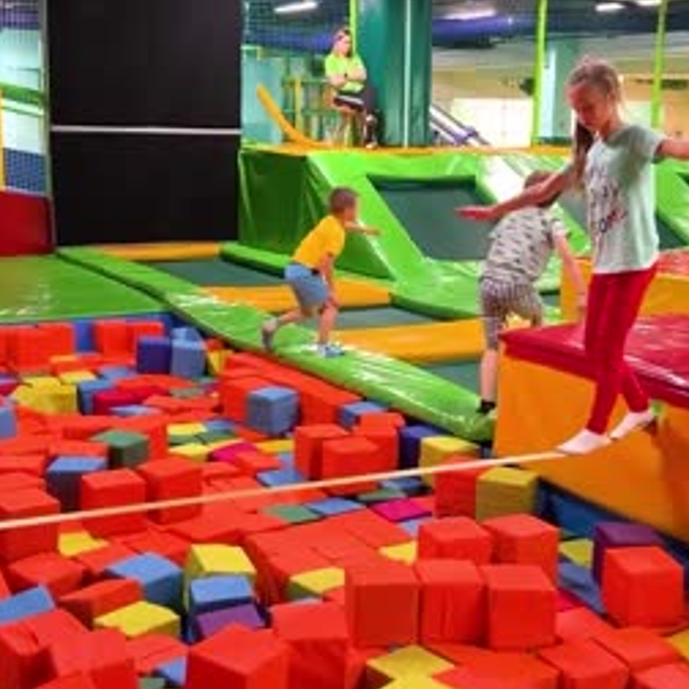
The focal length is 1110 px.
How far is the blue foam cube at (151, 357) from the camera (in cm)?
626.6
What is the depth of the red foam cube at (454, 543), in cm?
356.1
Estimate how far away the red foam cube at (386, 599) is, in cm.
313.5
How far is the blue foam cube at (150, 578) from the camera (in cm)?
351.9
